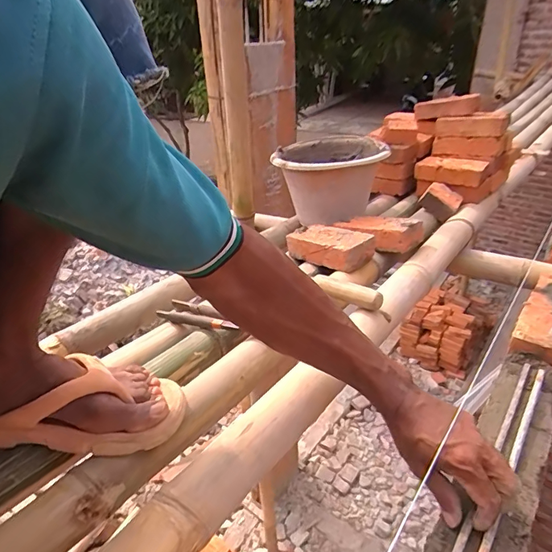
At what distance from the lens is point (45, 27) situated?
190 mm

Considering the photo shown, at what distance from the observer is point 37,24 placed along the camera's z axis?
7.37 inches

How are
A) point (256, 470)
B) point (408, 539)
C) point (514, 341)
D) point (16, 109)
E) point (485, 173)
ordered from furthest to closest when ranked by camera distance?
point (408, 539), point (485, 173), point (514, 341), point (256, 470), point (16, 109)

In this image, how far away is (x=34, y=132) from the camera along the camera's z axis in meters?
0.210

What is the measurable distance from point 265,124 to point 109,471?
129.7 centimetres

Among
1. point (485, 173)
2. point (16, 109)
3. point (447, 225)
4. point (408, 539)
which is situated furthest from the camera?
point (408, 539)

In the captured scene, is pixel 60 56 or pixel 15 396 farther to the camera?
pixel 15 396

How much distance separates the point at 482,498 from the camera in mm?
389

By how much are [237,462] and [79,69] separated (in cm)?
35.6

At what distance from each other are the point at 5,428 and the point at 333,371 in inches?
13.68

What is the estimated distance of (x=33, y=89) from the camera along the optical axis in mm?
194

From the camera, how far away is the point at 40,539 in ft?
1.196

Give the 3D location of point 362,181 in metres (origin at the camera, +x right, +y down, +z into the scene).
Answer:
(0.187, -0.203, 0.904)

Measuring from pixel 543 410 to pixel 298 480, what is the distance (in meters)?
2.253

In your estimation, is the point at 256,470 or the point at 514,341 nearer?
the point at 256,470

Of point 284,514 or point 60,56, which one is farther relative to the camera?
point 284,514

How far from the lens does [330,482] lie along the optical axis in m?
2.532

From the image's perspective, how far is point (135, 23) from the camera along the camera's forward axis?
364 millimetres

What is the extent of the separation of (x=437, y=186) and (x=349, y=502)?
2111mm

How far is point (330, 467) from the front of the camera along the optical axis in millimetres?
2605

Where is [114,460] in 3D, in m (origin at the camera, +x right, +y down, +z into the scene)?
(-0.162, 0.185, 0.422)

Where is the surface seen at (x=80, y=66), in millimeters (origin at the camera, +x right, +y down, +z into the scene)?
(-98, -105, 210)

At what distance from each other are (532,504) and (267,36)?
59.90 inches
